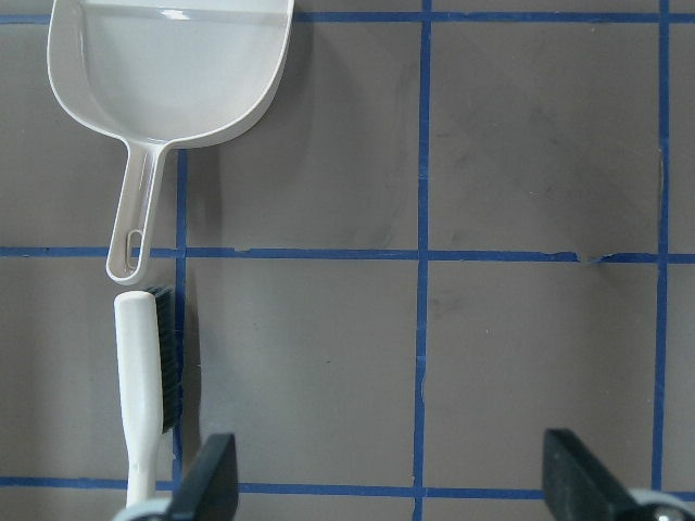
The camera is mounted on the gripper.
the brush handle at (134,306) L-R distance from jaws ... Left by 0.207 meters.
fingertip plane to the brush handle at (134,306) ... 0.293 meters.
